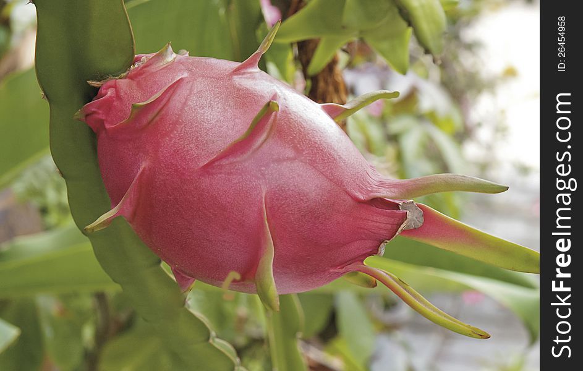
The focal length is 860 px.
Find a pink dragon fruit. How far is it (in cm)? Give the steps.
Position in the image: (263, 183)
Edge pixels: (80, 112), (535, 270)
Size in the image = √((535 - 80)² + (270 - 112)²) = 482 px
Real size ≈ 16.5 cm
Distance = focal length · real size / size in the image = 860 · 16.5 / 482 = 29.4 cm
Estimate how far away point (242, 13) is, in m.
0.405
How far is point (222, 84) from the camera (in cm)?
30.5
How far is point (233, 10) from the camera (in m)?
0.404
